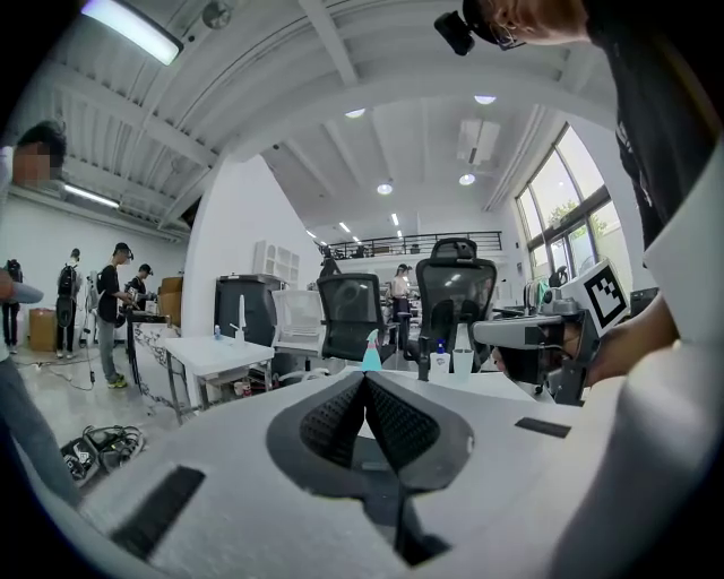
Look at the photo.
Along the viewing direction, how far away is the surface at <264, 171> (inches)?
105.9
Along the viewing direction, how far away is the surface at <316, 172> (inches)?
201.6
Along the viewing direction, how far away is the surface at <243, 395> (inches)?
42.7
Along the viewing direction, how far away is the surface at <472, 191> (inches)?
210.0
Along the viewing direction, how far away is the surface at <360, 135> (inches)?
160.1
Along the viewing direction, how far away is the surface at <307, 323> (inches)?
54.0
